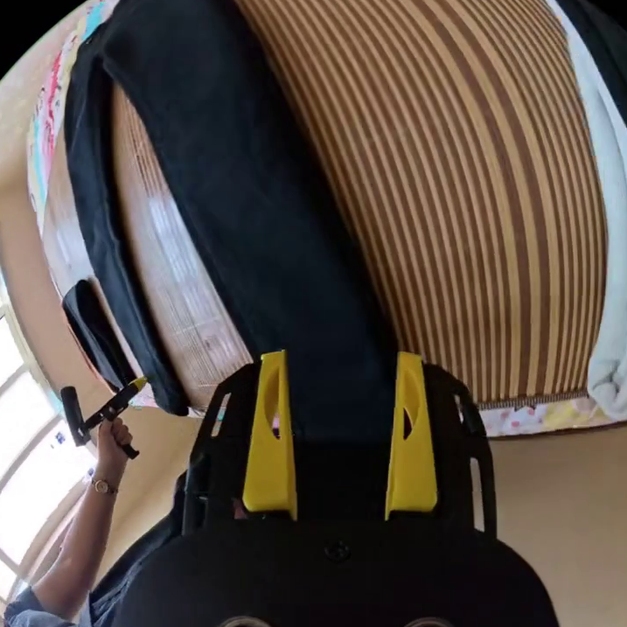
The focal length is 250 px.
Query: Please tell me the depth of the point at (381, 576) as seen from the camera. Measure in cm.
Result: 2.8 cm.
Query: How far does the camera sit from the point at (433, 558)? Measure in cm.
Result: 3.0 cm.
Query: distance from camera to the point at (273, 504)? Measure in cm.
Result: 5.2 cm.
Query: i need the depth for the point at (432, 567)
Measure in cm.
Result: 2.8 cm.
